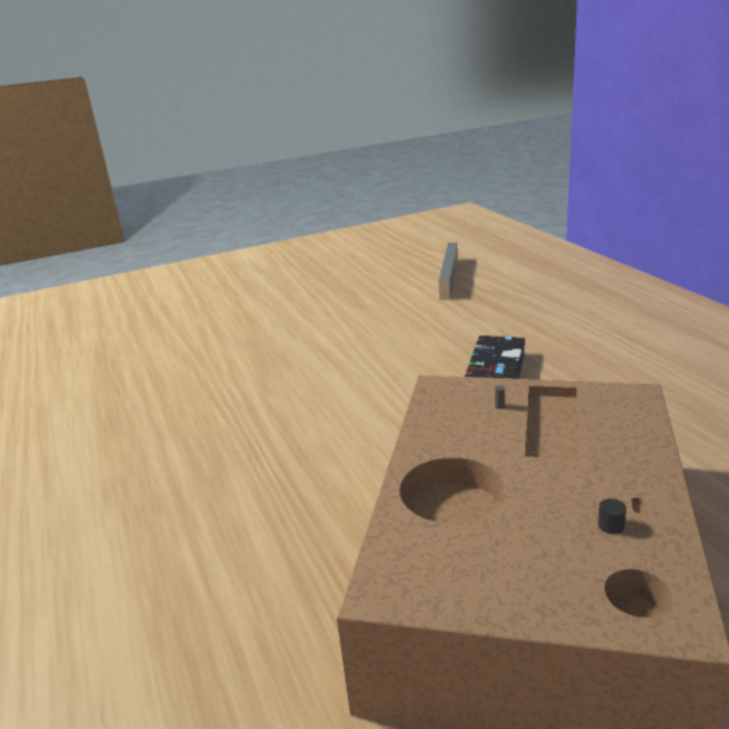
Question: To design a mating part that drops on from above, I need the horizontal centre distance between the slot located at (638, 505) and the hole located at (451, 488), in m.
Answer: 0.084

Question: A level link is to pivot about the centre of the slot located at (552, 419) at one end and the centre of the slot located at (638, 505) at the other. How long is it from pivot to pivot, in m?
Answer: 0.077

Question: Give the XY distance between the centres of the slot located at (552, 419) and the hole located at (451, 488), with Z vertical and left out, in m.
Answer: 0.080

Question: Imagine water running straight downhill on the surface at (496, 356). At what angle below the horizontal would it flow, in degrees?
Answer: 0

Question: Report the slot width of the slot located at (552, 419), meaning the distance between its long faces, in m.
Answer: 0.027

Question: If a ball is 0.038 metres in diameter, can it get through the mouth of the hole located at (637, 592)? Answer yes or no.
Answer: no

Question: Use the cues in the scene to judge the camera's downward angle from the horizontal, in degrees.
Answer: 28

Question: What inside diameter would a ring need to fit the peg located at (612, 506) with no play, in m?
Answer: 0.011

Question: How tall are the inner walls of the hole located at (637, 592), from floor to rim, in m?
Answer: 0.015

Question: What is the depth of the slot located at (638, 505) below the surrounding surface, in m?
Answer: 0.003

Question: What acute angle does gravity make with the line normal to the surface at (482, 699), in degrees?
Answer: 90

